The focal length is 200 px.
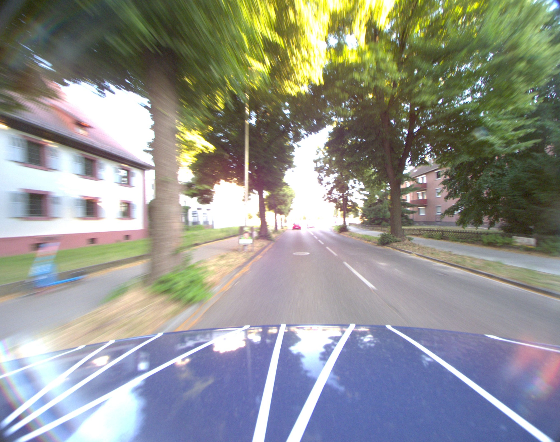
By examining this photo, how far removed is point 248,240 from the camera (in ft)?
32.5

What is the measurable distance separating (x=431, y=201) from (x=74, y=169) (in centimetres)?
4348

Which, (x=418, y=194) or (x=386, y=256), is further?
(x=418, y=194)

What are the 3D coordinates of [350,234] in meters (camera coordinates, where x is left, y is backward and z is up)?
(-7.37, -21.32, -1.37)

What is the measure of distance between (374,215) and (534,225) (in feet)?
80.7

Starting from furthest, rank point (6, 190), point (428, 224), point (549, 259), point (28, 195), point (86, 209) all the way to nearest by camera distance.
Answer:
point (428, 224), point (86, 209), point (28, 195), point (6, 190), point (549, 259)

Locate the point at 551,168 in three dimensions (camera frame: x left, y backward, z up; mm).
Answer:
(-12170, -8942, 2333)

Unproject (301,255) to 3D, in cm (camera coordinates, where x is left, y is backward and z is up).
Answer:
(-105, -964, -165)

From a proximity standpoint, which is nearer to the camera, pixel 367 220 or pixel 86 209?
pixel 86 209

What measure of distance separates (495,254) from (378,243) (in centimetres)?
540

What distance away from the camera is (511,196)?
984 centimetres

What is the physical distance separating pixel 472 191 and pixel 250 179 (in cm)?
1550

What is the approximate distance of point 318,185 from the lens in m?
24.9

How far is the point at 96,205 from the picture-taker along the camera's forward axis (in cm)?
1575

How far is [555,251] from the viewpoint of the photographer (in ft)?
24.0

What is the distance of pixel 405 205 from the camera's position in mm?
33423

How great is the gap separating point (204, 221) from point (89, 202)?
18465 mm

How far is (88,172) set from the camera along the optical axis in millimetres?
16312

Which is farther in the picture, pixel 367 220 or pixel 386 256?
pixel 367 220

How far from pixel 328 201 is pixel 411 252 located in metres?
15.4

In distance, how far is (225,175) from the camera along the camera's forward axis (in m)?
13.3

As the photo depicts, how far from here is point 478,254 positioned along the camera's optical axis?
8.82m

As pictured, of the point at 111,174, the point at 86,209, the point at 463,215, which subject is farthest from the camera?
the point at 111,174
